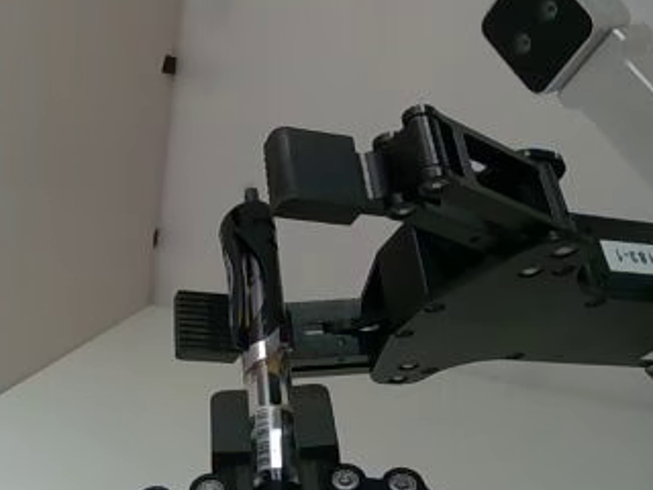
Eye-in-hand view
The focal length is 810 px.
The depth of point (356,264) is 82.9 cm.
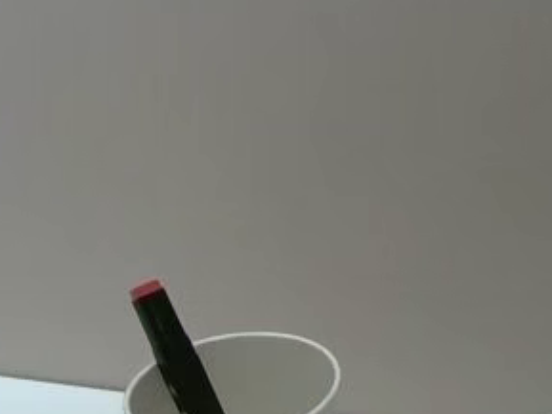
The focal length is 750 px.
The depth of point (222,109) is 43.0 cm.
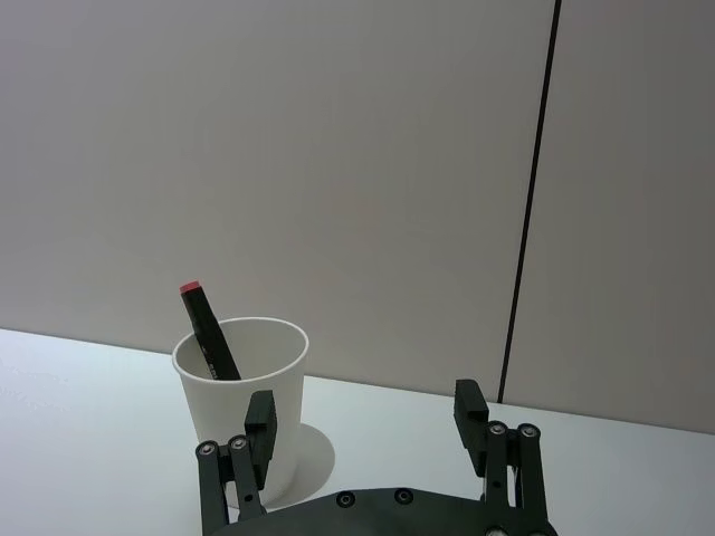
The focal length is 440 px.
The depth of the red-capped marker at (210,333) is 30.5 cm.
